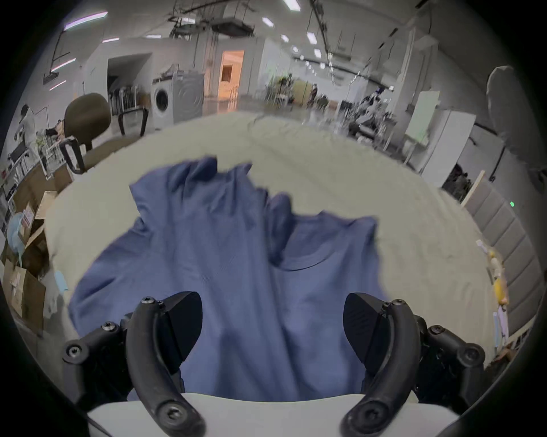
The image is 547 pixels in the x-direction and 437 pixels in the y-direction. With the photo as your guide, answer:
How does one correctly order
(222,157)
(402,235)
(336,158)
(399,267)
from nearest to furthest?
(399,267), (402,235), (222,157), (336,158)

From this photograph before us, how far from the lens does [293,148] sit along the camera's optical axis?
458mm

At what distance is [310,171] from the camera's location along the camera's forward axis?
363mm

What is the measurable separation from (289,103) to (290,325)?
6069 mm

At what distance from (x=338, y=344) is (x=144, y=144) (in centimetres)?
64.8

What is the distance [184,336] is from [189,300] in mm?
22

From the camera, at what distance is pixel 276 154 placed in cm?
40.1

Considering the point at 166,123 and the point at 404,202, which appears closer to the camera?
the point at 404,202

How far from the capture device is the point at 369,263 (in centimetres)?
19.1

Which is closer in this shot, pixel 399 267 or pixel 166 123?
pixel 399 267

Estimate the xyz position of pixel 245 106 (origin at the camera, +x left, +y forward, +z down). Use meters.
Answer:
(0.818, 3.945, -3.298)

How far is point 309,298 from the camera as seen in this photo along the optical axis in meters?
0.152

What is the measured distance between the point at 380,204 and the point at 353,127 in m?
4.007

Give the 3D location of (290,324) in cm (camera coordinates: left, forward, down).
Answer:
(-1.6, 13.8, 10.4)

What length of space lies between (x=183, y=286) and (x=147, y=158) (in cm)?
36.3

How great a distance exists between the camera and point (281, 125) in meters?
0.663

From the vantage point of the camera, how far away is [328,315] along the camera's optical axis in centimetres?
14.3

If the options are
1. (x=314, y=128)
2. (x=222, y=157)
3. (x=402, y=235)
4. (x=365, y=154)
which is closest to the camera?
(x=402, y=235)

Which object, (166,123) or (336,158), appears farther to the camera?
(166,123)

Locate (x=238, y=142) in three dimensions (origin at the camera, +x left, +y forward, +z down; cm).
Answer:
(10.2, 42.8, -22.3)

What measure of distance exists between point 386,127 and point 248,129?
443.1 cm

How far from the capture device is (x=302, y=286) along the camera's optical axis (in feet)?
0.530

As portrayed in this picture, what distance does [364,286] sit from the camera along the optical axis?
0.170 meters
